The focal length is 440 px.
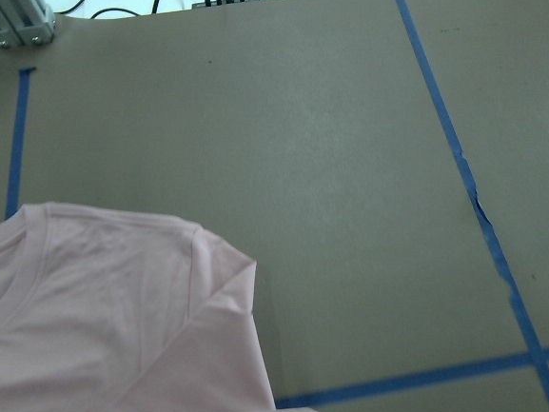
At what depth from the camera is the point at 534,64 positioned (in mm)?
448

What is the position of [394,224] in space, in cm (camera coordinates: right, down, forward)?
(10.2, 1.5, 37.3)

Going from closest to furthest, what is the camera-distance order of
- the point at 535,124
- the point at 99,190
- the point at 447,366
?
the point at 447,366, the point at 99,190, the point at 535,124

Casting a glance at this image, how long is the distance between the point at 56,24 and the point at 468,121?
1.416 ft

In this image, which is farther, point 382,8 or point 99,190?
point 382,8

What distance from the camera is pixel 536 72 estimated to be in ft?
1.45

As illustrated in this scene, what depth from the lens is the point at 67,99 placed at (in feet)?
1.42

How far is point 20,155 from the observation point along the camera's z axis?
40.4 cm

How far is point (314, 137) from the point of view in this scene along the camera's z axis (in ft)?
1.35

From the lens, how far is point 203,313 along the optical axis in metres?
0.34

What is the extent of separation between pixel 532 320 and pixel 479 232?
0.255 ft

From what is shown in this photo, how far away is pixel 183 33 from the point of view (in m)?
0.47

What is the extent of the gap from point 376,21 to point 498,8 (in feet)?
0.45

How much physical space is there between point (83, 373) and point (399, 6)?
18.47 inches

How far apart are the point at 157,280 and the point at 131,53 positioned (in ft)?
0.81

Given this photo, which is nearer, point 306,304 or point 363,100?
point 306,304

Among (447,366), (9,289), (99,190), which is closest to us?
(447,366)

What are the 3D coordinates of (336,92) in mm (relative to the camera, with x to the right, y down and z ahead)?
(61, -112, 434)

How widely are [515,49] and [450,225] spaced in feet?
0.73

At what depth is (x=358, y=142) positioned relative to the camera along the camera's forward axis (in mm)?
409

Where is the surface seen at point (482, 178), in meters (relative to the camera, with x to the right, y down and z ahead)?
(0.185, -0.025, 0.391)

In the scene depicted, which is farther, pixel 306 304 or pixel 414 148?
pixel 414 148

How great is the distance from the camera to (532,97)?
1.410 feet
